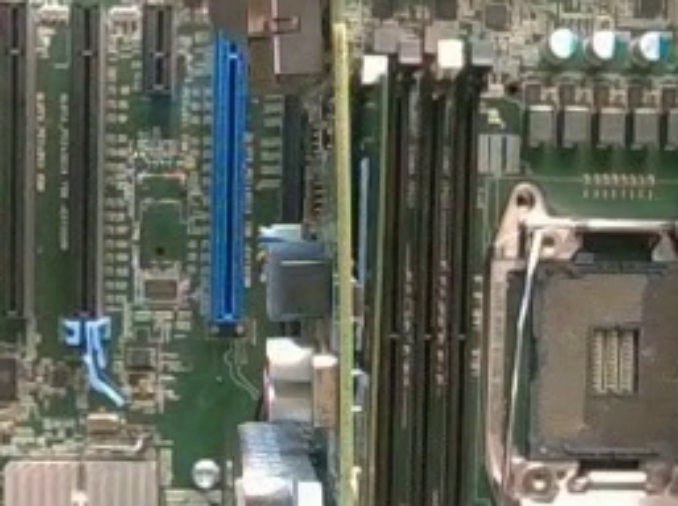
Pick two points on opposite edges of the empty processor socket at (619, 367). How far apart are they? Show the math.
True size ≈ 5.9 cm
Endpoints: (619, 262), (619, 459)
Size in pixels = 459 - 262 = 197 px
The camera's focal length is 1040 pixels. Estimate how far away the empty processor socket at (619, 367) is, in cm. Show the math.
Depth = focal length × true size / size in pixels = 1040 × 5.9 / 197 = 31.1 cm
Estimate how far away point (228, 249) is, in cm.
29.9
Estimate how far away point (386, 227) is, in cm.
30.2
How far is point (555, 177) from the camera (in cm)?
30.6
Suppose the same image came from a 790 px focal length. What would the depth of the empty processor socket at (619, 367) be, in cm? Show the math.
Depth = focal length × true size / size in pixels = 790 × 5.9 / 197 = 23.7 cm
